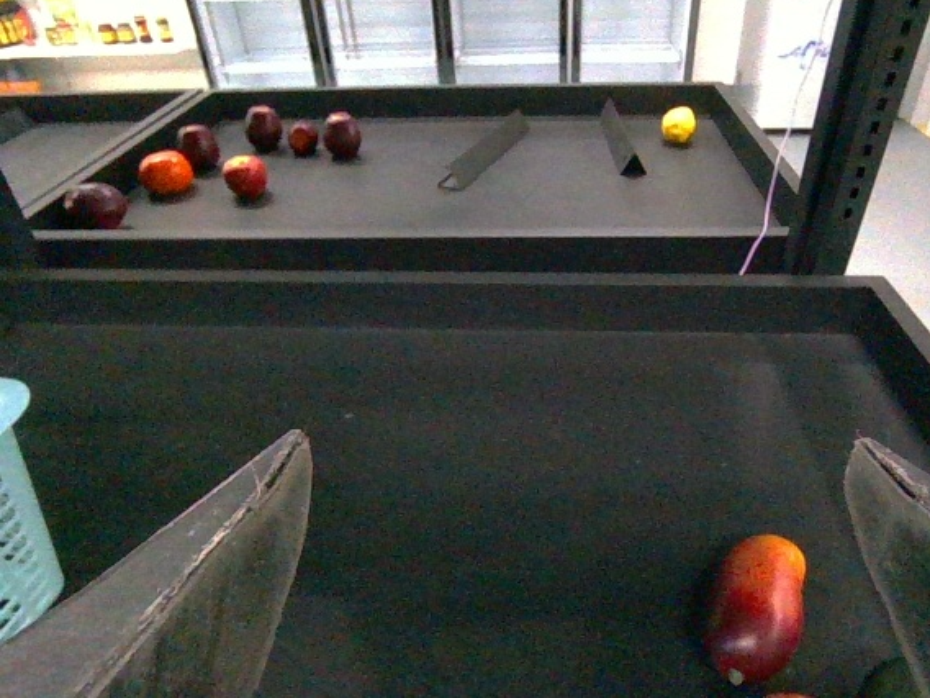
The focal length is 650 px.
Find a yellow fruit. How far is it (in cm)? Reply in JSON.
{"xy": [678, 123], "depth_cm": 132.3}
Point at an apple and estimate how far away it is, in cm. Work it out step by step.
Position in the image: (246, 174)
Edges: (223, 178), (267, 178)
Size in pixels = 267 - 223 = 44 px
Actual size ≈ 7.4 cm
Depth = focal length × actual size / size in pixels = 650 × 7.4 / 44 = 109.3 cm
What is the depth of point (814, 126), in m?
0.756
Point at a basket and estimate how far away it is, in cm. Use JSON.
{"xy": [30, 574], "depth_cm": 47.4}
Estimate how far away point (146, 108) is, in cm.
153.6
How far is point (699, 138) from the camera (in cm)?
138.8
